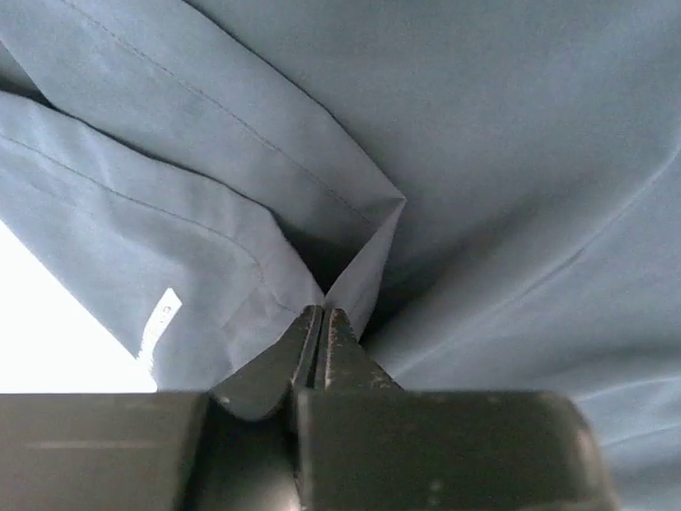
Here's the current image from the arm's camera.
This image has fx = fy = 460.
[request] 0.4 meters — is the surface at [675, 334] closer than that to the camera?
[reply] yes
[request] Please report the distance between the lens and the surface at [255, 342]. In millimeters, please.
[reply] 187 millimeters
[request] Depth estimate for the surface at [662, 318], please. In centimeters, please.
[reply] 17.9 centimeters
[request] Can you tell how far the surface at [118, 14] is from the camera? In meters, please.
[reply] 0.128 meters
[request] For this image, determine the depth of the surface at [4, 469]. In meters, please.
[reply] 0.031 meters
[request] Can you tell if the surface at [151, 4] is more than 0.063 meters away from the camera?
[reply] yes
